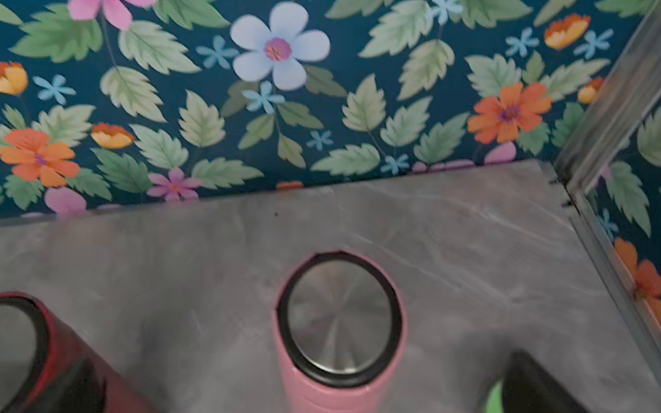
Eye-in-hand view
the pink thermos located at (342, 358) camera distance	21.7 cm
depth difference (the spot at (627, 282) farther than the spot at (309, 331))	32.5 cm
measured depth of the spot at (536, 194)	54.3 cm
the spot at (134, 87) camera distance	38.9 cm
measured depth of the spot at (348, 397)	21.7 cm
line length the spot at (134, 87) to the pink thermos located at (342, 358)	29.7 cm
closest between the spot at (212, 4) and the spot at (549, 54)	the spot at (212, 4)
